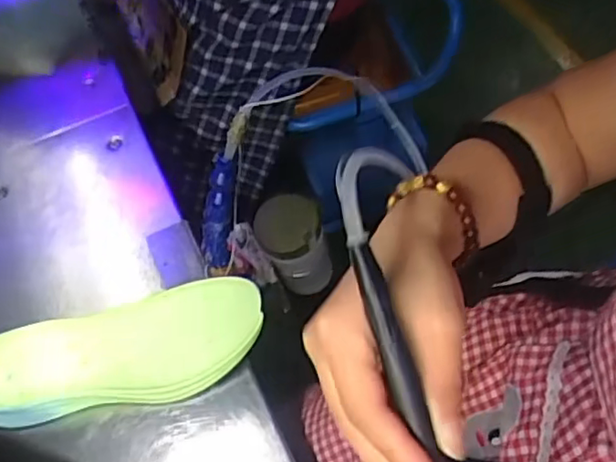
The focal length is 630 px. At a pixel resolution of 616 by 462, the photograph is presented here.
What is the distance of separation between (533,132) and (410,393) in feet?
0.641

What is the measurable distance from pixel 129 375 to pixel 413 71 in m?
0.843

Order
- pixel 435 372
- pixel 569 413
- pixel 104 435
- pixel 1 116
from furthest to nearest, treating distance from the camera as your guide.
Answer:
pixel 1 116, pixel 104 435, pixel 569 413, pixel 435 372

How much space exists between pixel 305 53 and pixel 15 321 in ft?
1.792

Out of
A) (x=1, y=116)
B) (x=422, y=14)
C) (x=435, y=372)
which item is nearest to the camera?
(x=435, y=372)

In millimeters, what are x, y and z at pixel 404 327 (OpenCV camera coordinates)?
(41, 40, 262)

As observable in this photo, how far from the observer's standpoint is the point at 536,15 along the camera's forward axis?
1693mm

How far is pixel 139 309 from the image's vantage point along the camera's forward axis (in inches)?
24.15

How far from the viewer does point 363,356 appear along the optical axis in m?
0.254

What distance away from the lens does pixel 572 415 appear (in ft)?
1.422

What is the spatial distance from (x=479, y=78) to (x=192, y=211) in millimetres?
931

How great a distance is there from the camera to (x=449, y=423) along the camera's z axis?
259 millimetres

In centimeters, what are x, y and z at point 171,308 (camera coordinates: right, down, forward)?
(-13.3, 7.5, 61.3)

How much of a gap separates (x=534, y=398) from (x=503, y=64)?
1450 mm

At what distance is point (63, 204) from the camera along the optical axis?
736 mm

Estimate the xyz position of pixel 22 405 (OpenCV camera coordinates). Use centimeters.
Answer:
(-25.5, 15.6, 56.8)

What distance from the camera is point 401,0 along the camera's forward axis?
1073 millimetres

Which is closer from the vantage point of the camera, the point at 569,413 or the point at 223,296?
the point at 569,413

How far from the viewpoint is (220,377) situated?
0.595 m

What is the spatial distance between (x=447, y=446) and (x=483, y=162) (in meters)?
0.167

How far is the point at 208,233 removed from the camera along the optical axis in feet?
1.990

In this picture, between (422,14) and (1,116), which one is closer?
(1,116)

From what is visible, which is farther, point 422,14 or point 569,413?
point 422,14
